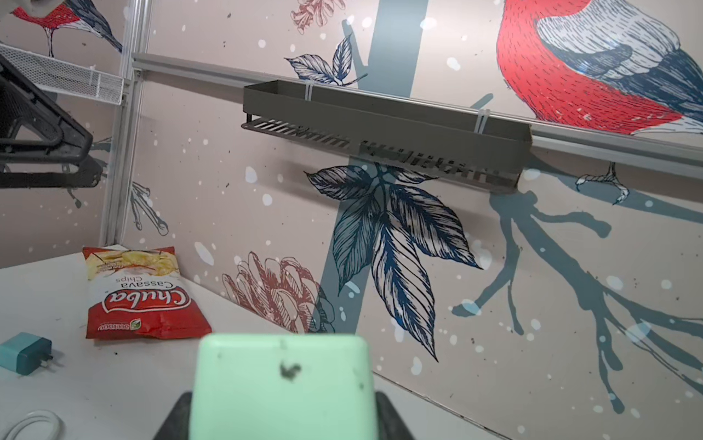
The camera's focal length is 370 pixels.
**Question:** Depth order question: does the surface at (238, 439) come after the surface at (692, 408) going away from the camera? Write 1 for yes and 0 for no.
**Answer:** 0

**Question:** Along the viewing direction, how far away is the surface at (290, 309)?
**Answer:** approx. 0.742 m

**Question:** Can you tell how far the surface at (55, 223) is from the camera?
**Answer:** approx. 0.714 m

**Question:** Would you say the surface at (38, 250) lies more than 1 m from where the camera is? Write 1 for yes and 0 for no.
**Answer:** 0

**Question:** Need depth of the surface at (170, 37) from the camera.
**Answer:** approx. 0.759 m

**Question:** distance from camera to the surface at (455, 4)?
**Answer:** approx. 0.612 m

